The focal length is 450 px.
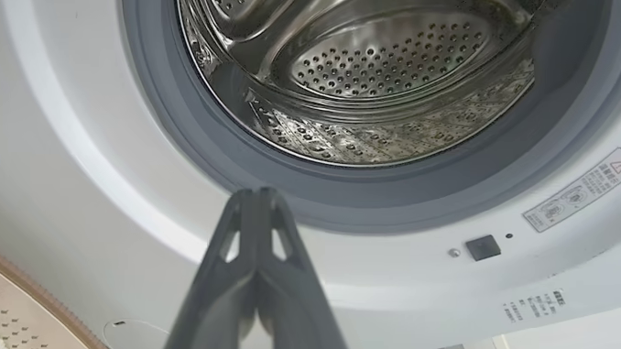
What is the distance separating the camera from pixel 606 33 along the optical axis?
0.937 ft

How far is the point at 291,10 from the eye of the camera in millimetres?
658

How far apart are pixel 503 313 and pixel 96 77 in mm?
395

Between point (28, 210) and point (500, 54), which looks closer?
point (28, 210)

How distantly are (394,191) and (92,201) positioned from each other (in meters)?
0.266

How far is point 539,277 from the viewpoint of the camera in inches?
15.16

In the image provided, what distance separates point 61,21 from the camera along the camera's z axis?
31.6 centimetres

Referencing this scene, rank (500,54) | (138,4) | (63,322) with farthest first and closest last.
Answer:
1. (500,54)
2. (63,322)
3. (138,4)

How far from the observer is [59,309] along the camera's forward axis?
38.1 cm

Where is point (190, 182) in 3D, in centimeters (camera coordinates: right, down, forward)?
(-10.6, 0.8, 39.2)

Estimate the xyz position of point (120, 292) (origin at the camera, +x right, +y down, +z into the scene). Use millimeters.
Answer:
(-201, 126, 462)

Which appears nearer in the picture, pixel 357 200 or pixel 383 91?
pixel 357 200

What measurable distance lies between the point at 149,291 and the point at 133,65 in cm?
23.9

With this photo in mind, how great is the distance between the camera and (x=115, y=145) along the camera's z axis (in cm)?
37.4

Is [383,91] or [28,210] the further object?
[383,91]

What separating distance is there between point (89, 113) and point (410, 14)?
474 millimetres

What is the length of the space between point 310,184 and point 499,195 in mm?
154

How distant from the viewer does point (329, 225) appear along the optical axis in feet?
1.304

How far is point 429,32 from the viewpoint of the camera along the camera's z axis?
0.675 m

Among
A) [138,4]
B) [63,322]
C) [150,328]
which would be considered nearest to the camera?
[138,4]

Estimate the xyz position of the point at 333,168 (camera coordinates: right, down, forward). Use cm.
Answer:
(2.2, -0.6, 44.4)

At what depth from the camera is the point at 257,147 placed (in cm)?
42.6

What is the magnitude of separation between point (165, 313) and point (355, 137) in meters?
0.377
